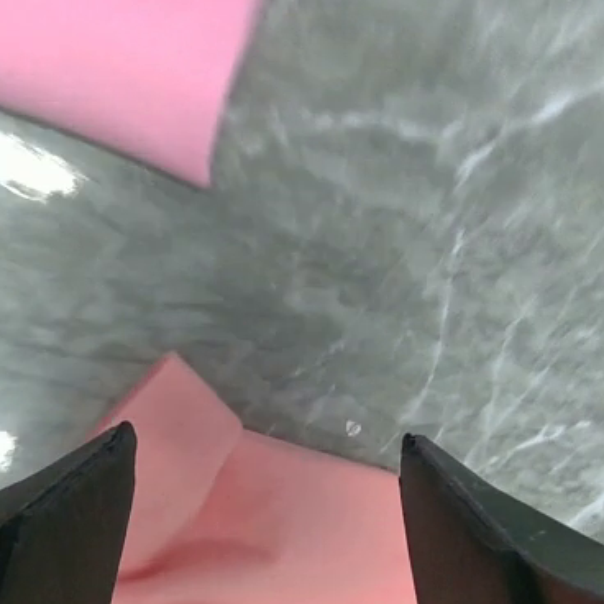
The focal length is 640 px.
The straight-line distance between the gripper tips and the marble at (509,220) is 0.174 m.
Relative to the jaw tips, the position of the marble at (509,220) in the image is higher.
